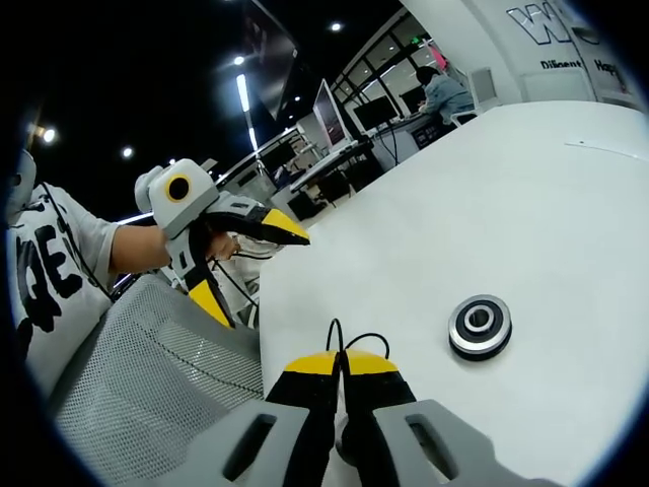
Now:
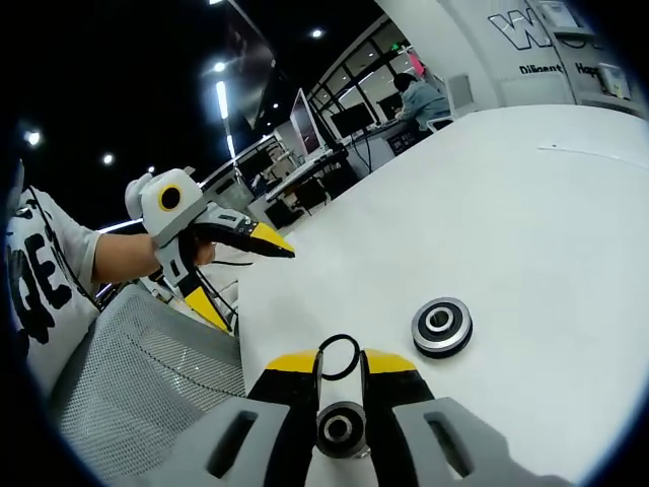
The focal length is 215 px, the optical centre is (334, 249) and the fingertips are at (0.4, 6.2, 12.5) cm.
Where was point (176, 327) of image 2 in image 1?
[193, 318]
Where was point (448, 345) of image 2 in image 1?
[487, 347]
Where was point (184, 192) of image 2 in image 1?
[192, 182]
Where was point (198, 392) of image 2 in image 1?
[214, 386]
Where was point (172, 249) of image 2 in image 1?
[182, 240]
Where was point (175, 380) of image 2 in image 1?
[190, 374]
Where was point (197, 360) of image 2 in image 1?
[213, 353]
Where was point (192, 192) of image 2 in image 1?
[201, 182]
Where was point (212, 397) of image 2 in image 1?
[229, 391]
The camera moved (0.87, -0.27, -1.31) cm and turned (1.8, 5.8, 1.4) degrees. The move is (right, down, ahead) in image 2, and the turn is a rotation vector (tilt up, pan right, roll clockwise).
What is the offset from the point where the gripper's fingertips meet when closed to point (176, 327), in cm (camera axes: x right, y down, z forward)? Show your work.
In image 1: (193, 318)
Lens distortion: too large to triangulate
Estimated depth ≈ 21.9 cm
Right of the camera ≈ -21.3 cm
Down from the camera ≈ 10.5 cm
Offset = (right, down, depth) − fingertips = (-21.3, 10.5, 21.9) − (0.4, 6.2, 12.5) = (-21.7, 4.3, 9.4) cm
Is that point where the fingertips would close? no
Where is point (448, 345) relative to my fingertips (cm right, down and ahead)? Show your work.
In image 1: (487, 347)
Lens distortion: too large to triangulate
Estimated depth ≈ 11.1 cm
Right of the camera ≈ 7.1 cm
Down from the camera ≈ 6.0 cm
Offset = (right, down, depth) − fingertips = (7.1, 6.0, 11.1) − (0.4, 6.2, 12.5) = (6.7, -0.2, -1.4) cm
Is that point where the fingertips would close? no
